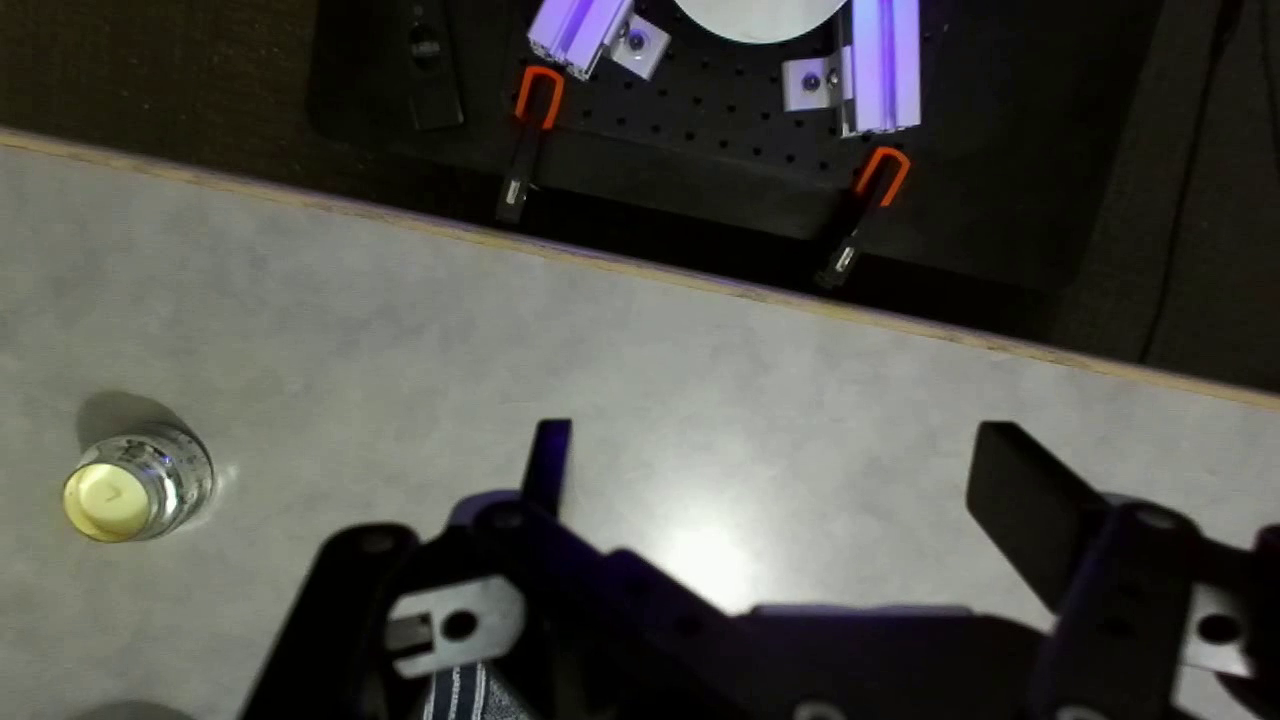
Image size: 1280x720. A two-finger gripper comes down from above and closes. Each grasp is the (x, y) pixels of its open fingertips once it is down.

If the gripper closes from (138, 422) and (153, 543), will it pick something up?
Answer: Yes

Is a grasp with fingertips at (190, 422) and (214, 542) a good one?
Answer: No

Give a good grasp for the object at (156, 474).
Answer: [[105, 428], [183, 534]]

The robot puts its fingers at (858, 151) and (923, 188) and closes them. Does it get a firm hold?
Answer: No

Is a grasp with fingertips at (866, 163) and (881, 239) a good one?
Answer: No

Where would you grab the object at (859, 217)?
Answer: [[839, 208], [881, 234]]

